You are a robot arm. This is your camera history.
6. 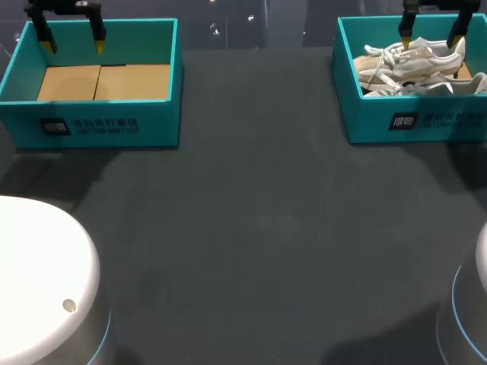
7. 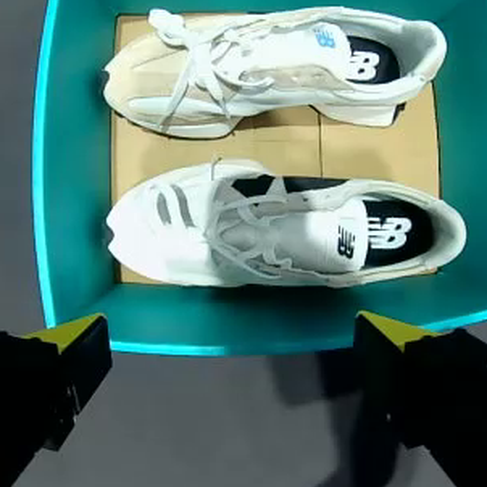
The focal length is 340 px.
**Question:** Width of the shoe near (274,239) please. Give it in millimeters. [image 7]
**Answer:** 79 millimeters.

